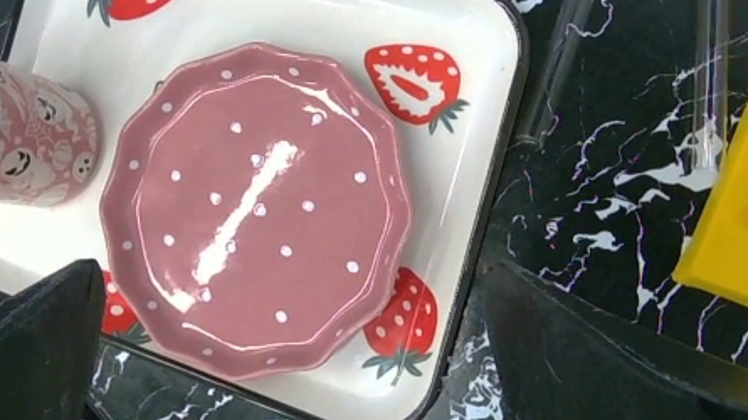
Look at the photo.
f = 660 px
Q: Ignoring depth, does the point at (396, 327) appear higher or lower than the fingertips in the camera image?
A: The point at (396, 327) is lower in the camera image.
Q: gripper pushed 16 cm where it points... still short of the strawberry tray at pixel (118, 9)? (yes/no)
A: Yes
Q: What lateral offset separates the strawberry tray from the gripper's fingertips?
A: 12.3 cm to the left, roughly.
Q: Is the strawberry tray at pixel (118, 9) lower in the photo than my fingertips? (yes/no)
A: No.
